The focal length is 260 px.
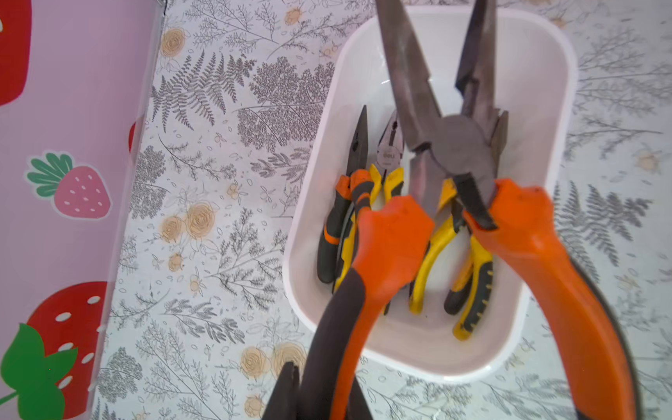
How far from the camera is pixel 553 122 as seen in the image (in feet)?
0.587

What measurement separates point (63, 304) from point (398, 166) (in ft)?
1.421

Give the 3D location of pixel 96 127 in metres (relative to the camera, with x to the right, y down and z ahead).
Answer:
(-0.316, -0.102, 0.339)

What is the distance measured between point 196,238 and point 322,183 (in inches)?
7.14

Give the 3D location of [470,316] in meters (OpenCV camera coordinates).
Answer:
(0.099, 0.074, 0.194)

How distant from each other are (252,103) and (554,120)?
0.284 metres

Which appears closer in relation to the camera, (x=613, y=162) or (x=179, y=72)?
(x=613, y=162)

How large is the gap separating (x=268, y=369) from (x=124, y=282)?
22.3 cm

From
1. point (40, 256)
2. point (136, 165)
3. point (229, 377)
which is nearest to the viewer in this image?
point (229, 377)

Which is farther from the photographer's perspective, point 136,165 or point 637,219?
point 136,165

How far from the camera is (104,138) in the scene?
34.7cm

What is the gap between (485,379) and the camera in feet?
0.691

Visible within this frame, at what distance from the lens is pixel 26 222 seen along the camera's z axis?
11.08 inches

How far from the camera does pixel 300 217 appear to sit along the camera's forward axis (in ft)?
0.668

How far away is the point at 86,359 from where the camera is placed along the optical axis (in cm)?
33.6

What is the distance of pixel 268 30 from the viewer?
0.325 metres

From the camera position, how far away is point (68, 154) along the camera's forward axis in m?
0.314
